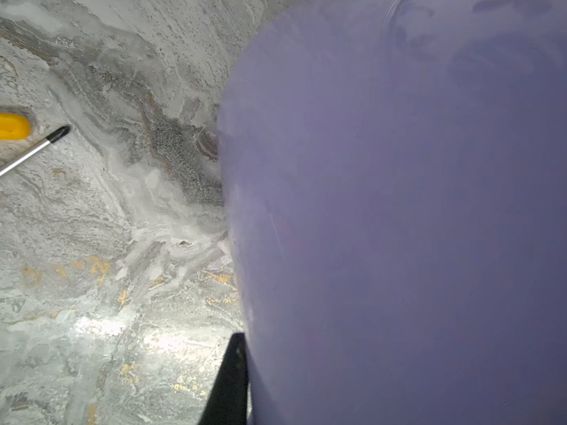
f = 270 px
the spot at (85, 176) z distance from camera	18 cm
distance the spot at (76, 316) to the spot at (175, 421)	11 cm
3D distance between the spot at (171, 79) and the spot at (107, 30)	5 cm
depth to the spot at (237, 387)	7 cm
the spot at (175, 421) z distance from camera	22 cm
